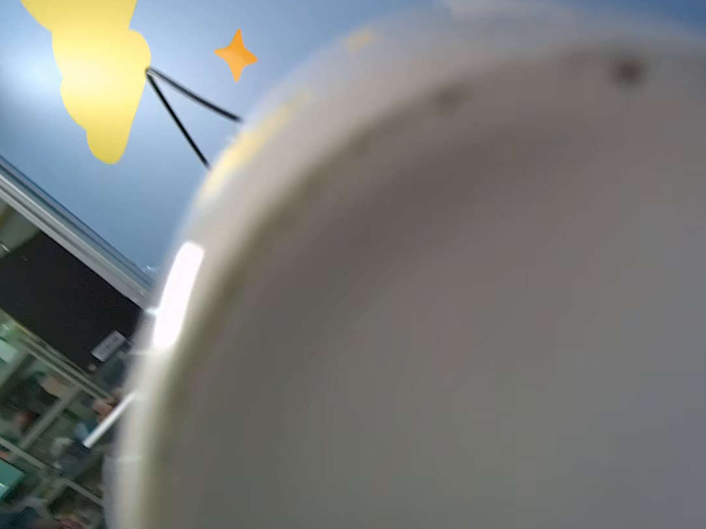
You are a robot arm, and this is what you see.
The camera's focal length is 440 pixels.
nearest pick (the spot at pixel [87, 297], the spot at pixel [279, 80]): spot at pixel [279, 80]
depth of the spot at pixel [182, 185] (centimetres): 76.3
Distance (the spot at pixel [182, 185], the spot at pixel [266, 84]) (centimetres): 20.6
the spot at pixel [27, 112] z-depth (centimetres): 77.0
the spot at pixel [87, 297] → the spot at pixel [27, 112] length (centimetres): 28.8
